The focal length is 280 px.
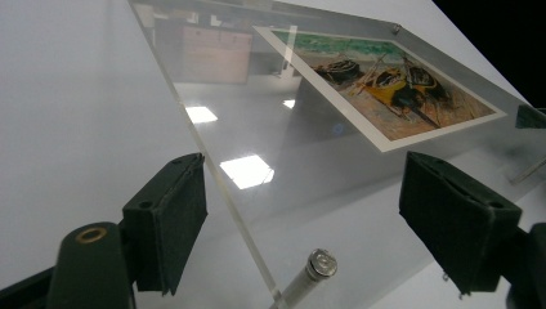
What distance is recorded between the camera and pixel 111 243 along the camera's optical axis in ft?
0.199

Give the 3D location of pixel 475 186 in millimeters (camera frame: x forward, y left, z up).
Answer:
(76, -55, -9)

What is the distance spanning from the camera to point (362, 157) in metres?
0.211

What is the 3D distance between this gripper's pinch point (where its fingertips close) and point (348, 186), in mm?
90

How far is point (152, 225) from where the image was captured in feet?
0.214

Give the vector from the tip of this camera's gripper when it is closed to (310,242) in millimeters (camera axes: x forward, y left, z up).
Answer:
(45, -12, -43)

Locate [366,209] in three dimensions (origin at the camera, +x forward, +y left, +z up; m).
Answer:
(0.184, -0.061, -0.036)

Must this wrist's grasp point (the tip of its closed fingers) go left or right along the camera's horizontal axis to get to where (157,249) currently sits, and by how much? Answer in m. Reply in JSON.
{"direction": "left", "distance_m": 0.037}

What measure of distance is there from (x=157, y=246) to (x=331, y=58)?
0.850 feet

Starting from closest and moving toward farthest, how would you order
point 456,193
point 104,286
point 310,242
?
point 104,286 → point 456,193 → point 310,242

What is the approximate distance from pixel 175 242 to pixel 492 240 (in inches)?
3.09

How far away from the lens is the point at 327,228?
6.61 inches

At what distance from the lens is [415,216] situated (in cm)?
9.2

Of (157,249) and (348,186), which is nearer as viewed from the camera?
(157,249)

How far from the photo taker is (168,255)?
0.070 meters

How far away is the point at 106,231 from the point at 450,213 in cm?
8.8

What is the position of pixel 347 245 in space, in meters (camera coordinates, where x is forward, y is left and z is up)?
(0.164, -0.043, -0.053)

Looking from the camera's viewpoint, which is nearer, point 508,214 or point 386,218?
point 508,214

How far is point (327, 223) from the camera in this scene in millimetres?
170

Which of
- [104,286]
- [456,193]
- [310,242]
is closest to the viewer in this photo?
[104,286]

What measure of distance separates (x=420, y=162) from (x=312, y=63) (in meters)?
0.196

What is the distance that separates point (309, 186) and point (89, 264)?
5.56 inches

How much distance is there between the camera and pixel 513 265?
0.212 ft

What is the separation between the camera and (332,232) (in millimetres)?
167

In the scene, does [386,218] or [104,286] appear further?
[386,218]

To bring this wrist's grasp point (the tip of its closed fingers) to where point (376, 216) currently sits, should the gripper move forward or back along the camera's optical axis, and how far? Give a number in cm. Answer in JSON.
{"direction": "forward", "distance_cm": 6.9}
